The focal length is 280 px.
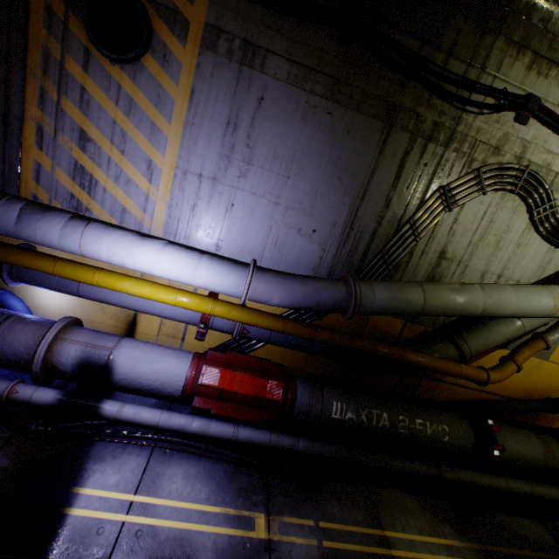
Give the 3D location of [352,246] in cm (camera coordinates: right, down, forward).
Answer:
(125, -56, 481)

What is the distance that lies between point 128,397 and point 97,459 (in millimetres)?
984

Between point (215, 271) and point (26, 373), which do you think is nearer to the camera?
point (215, 271)

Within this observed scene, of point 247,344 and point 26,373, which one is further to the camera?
point 247,344

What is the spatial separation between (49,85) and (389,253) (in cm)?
557

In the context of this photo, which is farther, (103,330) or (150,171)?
(103,330)

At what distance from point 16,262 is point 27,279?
527mm

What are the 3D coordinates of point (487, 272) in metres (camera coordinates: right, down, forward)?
(3.84, -0.14, 5.15)

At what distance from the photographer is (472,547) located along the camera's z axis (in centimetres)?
364

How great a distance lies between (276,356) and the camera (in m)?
5.37

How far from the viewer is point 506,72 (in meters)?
4.15

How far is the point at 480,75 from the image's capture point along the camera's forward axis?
13.6ft

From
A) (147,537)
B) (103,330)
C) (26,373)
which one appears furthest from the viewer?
(103,330)

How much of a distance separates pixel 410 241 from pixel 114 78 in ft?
16.5

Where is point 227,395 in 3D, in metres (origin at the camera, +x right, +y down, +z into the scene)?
(-0.75, 1.67, 4.04)

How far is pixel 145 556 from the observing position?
2564 millimetres

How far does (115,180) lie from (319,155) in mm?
3114

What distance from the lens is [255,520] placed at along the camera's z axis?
3.13 m

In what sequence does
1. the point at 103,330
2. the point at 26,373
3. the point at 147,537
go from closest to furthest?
the point at 147,537
the point at 26,373
the point at 103,330

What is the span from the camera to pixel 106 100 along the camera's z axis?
3.89 m

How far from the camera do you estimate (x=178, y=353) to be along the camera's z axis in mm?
4172

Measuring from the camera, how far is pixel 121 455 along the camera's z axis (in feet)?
10.9

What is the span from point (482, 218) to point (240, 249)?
4193 mm
